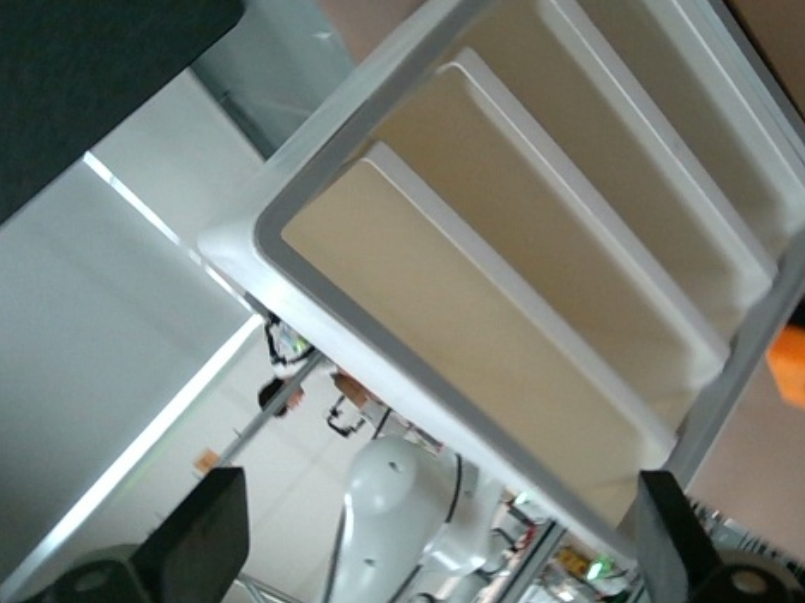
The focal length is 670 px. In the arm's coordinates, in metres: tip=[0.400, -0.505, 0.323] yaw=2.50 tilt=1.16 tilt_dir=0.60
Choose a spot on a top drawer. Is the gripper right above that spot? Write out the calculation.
Top drawer: at (479, 341)
Where the gripper would land: above the picture
Error right in the picture: about -0.047 m
Error up in the picture: about -0.149 m
Picture right, in the arm's axes = (cos(yaw), sin(yaw)) = (cos(2.50), sin(2.50)) = (-0.801, 0.598)
Picture up, in the arm's axes = (-sin(yaw), cos(yaw)) = (-0.598, -0.801)
Move = error right * picture right + error up * picture up = -0.047 * (-0.801, 0.598) + (-0.149) * (-0.598, -0.801) = (0.127, 0.091) m
New position = tip + move = (0.400, -0.505) + (0.127, 0.091) = (0.527, -0.414) m
Distance to move = sqrt(0.127^2 + 0.091^2) = 0.156 m
Lined up (within 0.02 m)? 0.156 >= 0.02, so no
